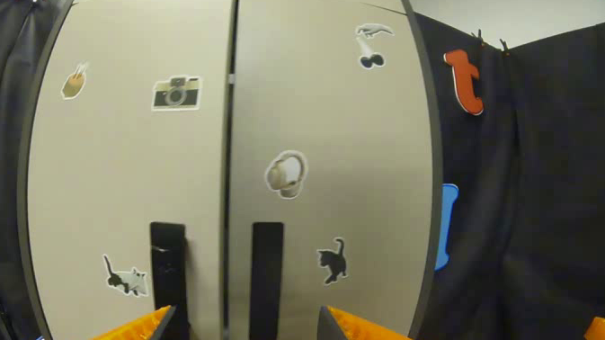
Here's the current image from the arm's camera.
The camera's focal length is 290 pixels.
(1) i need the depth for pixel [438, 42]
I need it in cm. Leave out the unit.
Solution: 86.1
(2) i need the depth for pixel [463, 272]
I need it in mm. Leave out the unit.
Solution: 792
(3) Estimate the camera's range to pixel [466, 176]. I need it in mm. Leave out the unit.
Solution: 833
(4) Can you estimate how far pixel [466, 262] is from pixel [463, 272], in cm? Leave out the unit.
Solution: 4.1
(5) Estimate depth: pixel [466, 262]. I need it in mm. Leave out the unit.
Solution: 796
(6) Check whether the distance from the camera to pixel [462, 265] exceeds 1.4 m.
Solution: No
